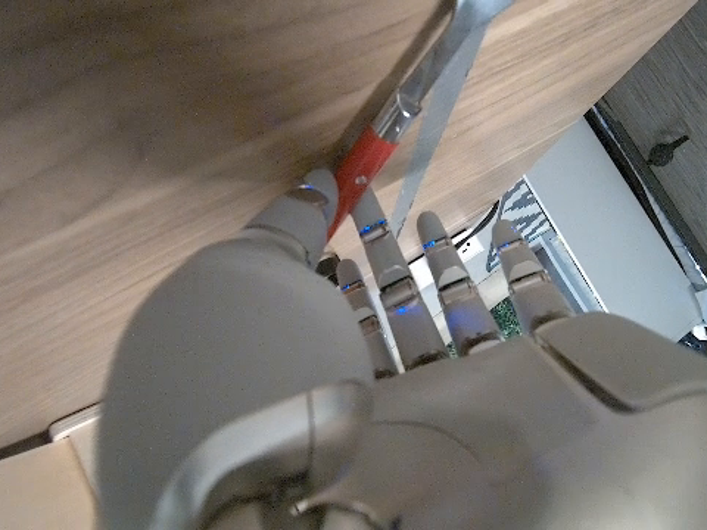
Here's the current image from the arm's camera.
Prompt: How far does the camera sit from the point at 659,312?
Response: 139 cm

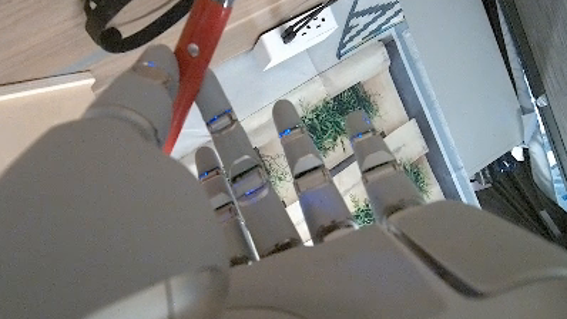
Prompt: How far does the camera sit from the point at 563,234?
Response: 191 cm

